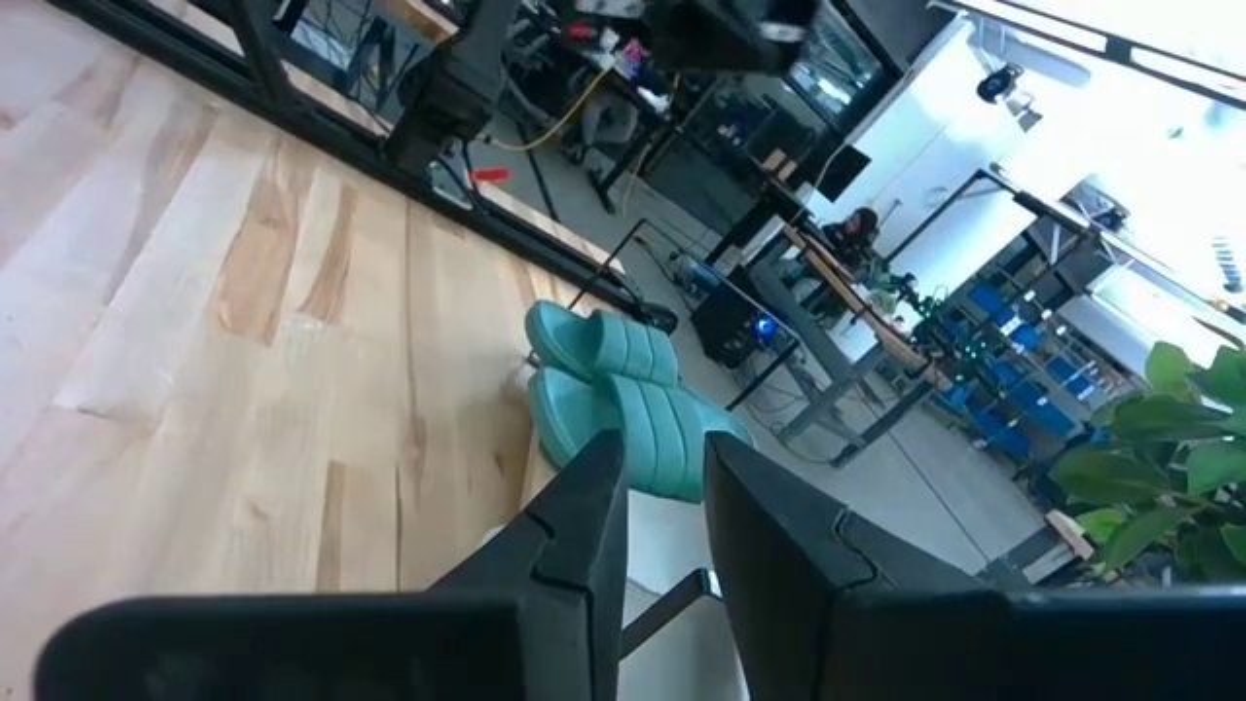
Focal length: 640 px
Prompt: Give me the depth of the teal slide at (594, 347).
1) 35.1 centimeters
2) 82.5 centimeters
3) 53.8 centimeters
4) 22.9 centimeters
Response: 3

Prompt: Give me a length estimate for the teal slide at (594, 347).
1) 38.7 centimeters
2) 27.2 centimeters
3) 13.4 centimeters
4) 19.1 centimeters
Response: 3

